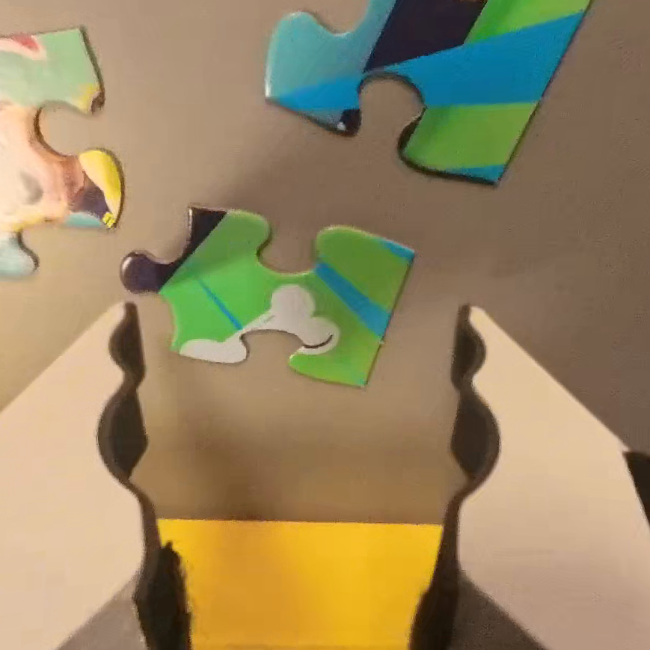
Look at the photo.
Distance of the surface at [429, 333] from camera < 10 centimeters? no
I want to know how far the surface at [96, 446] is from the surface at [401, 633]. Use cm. 12.1 centimeters
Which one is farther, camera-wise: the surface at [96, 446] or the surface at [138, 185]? the surface at [138, 185]
